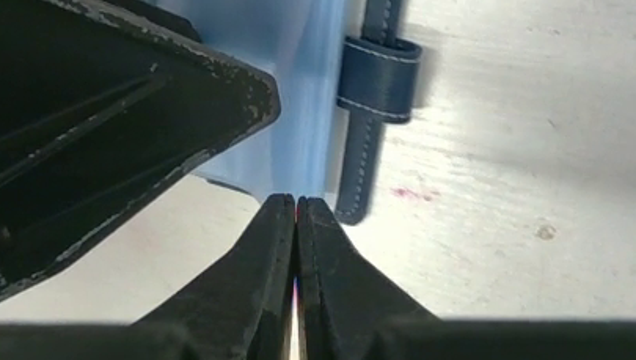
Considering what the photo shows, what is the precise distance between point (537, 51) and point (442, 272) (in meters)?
0.077

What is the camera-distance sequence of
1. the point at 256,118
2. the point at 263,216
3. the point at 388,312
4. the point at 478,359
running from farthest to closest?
the point at 256,118, the point at 263,216, the point at 388,312, the point at 478,359

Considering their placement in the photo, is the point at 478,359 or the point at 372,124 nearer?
the point at 478,359

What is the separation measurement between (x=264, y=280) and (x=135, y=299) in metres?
0.199

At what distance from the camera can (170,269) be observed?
10.45 inches

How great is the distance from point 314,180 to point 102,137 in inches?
3.17

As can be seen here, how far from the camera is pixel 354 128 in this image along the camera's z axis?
8.27 inches

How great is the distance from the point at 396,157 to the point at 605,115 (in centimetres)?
6.2

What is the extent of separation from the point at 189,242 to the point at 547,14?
14.9 centimetres

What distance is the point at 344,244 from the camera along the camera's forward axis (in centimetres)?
11.0

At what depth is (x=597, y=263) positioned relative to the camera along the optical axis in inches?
7.96

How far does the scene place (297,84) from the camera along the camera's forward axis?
203 mm

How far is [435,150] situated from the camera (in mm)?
209

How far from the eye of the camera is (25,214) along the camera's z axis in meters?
0.138

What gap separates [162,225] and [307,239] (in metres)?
0.158

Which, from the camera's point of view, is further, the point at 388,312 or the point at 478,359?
the point at 388,312

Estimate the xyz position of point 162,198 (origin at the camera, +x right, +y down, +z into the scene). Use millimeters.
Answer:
(-58, 7, 255)

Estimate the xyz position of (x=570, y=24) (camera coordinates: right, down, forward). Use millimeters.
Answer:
(68, -42, 182)

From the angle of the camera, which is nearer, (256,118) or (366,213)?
(256,118)

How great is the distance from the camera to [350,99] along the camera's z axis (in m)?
0.198

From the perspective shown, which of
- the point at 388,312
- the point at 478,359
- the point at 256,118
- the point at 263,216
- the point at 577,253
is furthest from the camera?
the point at 577,253

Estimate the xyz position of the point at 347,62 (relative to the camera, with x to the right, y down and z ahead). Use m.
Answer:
(0.009, -0.034, 0.196)

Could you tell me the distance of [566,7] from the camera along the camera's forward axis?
18.1 centimetres
